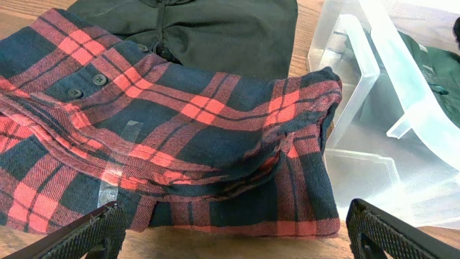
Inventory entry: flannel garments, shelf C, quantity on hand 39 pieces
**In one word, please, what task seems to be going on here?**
Folding

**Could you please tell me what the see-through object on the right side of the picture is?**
It is a clear plastic bin.

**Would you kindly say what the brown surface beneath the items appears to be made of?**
The surface appears to be made of wood.

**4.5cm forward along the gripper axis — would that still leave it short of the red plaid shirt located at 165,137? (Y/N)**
Y

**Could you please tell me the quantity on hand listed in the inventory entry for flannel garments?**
The quantity on hand is 39 pieces.

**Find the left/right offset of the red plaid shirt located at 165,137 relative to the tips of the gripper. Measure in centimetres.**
left 5.2cm

